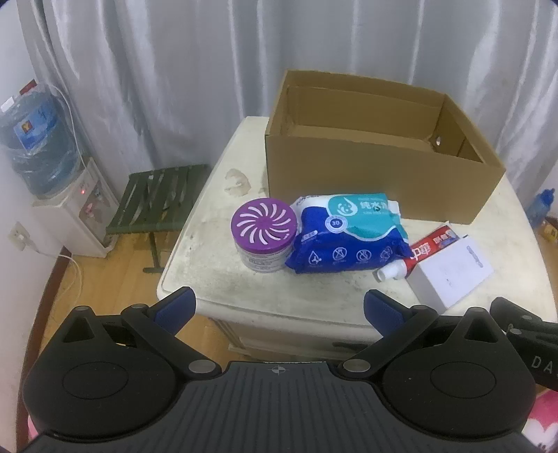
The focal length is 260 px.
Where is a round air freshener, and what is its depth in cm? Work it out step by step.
Pixel: (263, 237)
Endpoints: (255, 199), (278, 269)
Size in the image = sqrt((278 - 255)**2 + (269 - 199)**2) = 74 px
Physical size ~ 7.3 cm
Distance from the camera = focal length * physical size / size in the image = 260 * 7.3 / 74 = 25.6 cm
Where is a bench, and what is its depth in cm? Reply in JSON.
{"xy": [209, 222], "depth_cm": 30.7}
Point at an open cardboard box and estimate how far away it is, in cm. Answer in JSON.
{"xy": [377, 150], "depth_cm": 24.5}
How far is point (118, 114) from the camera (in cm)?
68.1
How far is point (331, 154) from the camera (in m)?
0.26
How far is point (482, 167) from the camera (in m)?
0.21
